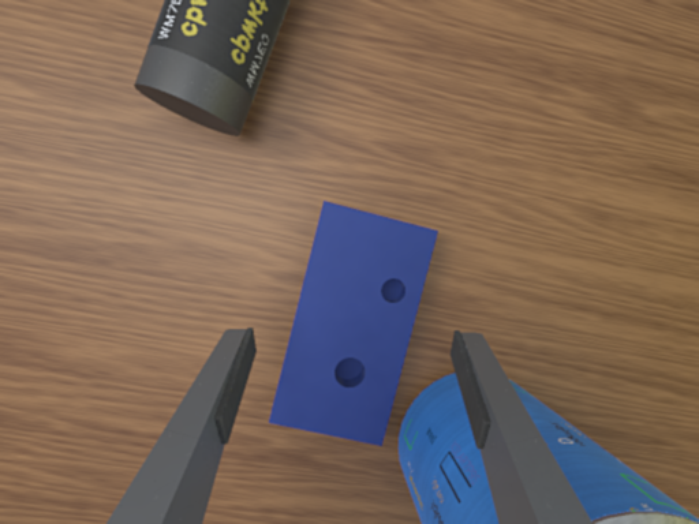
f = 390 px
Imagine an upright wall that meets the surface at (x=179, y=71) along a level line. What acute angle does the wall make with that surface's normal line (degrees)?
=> 0
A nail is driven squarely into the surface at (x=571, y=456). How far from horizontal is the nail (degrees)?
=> 0
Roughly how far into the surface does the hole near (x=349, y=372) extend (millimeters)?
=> 11
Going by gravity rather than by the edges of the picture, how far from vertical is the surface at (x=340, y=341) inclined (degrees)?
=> 90
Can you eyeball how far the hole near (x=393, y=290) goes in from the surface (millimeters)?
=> 8
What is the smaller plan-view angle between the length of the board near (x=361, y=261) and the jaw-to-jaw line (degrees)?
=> 76
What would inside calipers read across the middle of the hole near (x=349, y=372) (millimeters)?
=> 14
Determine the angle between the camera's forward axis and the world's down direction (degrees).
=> 6
